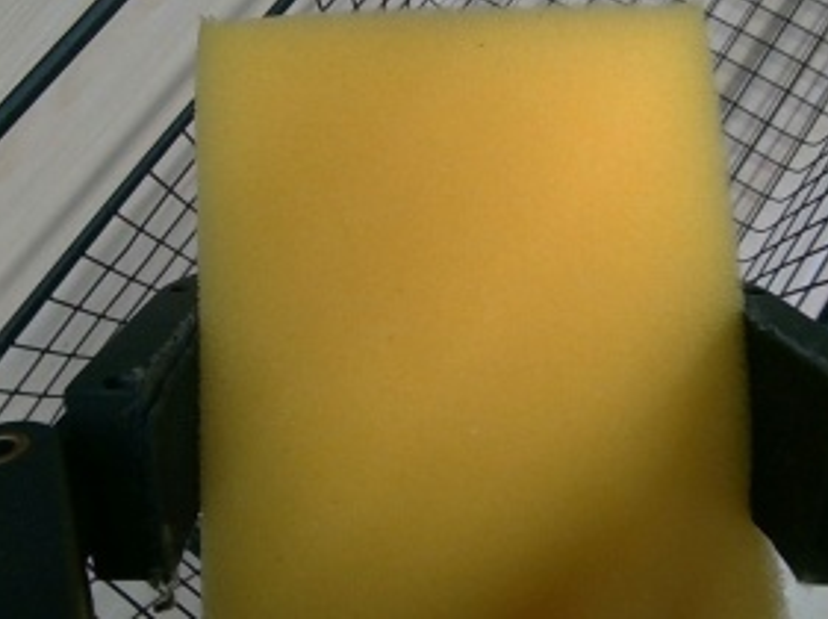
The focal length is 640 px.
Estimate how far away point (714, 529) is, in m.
0.08
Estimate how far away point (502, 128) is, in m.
0.08
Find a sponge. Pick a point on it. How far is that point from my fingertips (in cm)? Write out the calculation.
Where the fingertips would meet: at (455, 308), depth ≈ 11.4 cm
Sponge: at (455, 310), depth ≈ 7.6 cm
Ahead = object depth − fingertip depth = 7.6 − 11.4 = -3.8 cm
Right of the fingertips ≈ -0.3 cm
Down from the fingertips ≈ -0.2 cm
Straight-line distance = √(ahead² + right² + down²) = √((-3.8)² + (-0.3)² + (-0.2)²) = 3.8 cm
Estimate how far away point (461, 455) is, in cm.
7.4
